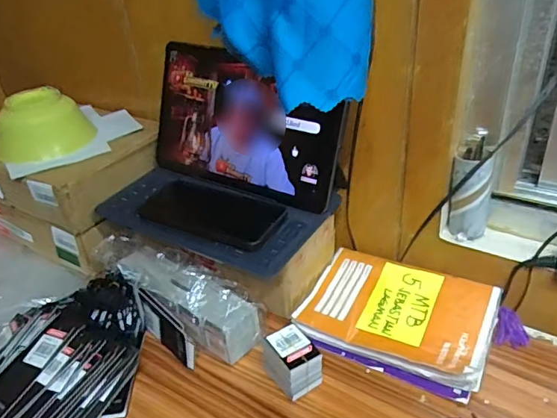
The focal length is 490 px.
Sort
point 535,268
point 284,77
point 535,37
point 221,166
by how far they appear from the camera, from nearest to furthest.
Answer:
point 284,77 < point 535,37 < point 535,268 < point 221,166

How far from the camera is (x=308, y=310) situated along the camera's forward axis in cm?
58.0

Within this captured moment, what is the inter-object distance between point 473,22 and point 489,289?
293 millimetres

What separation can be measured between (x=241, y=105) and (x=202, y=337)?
284mm

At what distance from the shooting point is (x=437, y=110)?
1.678 ft

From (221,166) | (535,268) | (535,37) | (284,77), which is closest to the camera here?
(284,77)

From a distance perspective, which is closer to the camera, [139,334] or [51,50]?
[139,334]

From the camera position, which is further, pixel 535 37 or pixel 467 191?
pixel 467 191

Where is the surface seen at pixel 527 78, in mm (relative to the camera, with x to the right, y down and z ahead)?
(259, -135, 511)

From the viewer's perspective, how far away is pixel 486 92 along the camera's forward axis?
524 millimetres

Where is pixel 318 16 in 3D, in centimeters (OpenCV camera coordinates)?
(3.3, -15.7, 40.1)

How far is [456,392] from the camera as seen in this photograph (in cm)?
49.0

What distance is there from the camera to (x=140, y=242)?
66.0 cm

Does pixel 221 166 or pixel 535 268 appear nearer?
pixel 535 268

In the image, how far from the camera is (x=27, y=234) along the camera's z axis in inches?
28.15

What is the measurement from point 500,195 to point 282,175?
0.851 feet

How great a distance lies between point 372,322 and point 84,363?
310 millimetres

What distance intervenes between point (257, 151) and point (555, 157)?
342mm

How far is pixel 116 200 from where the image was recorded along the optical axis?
0.639 metres

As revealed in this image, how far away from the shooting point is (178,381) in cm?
53.0

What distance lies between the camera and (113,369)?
1.653 ft

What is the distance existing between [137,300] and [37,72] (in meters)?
0.571

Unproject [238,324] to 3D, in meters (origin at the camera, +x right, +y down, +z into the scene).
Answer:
(-0.043, 0.123, 0.525)
